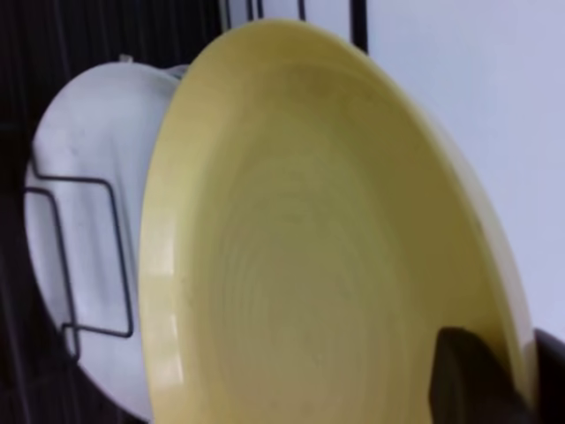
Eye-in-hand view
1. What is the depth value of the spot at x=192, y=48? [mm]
467 mm
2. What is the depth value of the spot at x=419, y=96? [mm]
377 mm
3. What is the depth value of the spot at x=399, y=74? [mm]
379 mm
